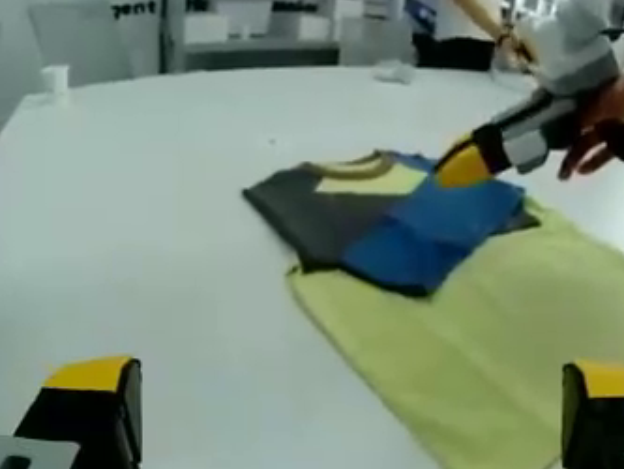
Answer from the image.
**Compute the depth of the yellow-green template @ 493,342 in camera coordinates. A rough figure will do.**
~276 millimeters.

**Of the folded garment @ 392,222 and the white table @ 128,248, which has the smaller depth?**
The white table.

**Give me the range from the camera to the point at 216,15. A rough figure will do.**
~1920 millimeters.

**Camera distance of the point at 300,89? A rough figure will do.**
~929 millimeters.

